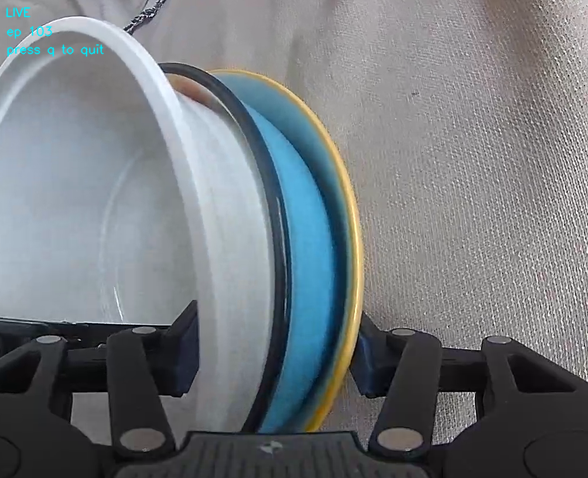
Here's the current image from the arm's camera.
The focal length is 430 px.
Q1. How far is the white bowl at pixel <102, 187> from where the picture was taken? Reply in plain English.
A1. In camera coordinates, the white bowl at pixel <102, 187> has a depth of 14.7 centimetres.

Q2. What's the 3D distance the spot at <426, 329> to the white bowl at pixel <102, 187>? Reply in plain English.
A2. The straight-line distance between the spot at <426, 329> and the white bowl at pixel <102, 187> is 12.6 centimetres.

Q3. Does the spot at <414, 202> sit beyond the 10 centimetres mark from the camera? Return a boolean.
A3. true

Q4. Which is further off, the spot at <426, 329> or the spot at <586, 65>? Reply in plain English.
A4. Of the spot at <426, 329> and the spot at <586, 65>, the one farther from the camera is the spot at <426, 329>.

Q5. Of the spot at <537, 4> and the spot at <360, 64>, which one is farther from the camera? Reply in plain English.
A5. Of the spot at <360, 64> and the spot at <537, 4>, the one farther from the camera is the spot at <360, 64>.

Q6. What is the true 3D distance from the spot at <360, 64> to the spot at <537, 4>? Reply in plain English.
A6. The straight-line distance between the spot at <360, 64> and the spot at <537, 4> is 8.5 centimetres.

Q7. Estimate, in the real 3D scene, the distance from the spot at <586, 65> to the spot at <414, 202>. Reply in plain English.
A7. The distance from the spot at <586, 65> to the spot at <414, 202> is 8.0 centimetres.

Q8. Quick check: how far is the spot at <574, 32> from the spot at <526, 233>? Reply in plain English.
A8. The distance of the spot at <574, 32> from the spot at <526, 233> is about 7.0 centimetres.

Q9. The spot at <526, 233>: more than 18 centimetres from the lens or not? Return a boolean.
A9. false

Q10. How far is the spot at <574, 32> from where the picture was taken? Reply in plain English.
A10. The spot at <574, 32> has a depth from the camera of 11.2 centimetres.

